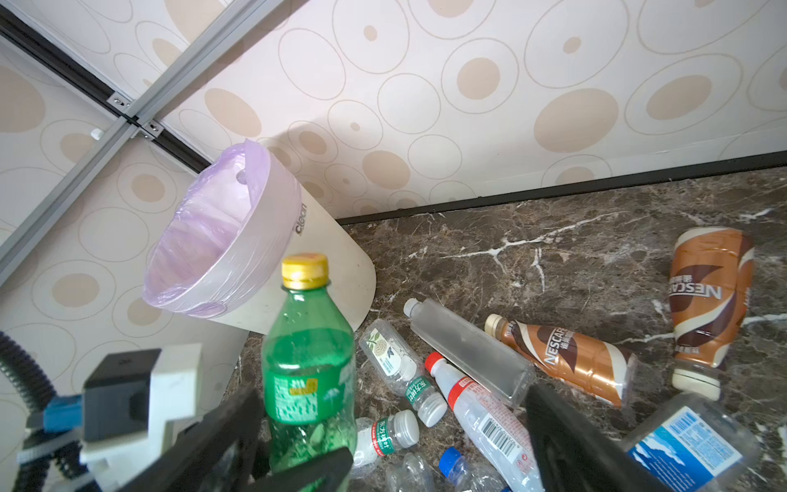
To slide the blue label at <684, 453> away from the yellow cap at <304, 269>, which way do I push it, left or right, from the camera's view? Right
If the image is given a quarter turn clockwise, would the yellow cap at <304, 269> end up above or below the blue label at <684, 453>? Above
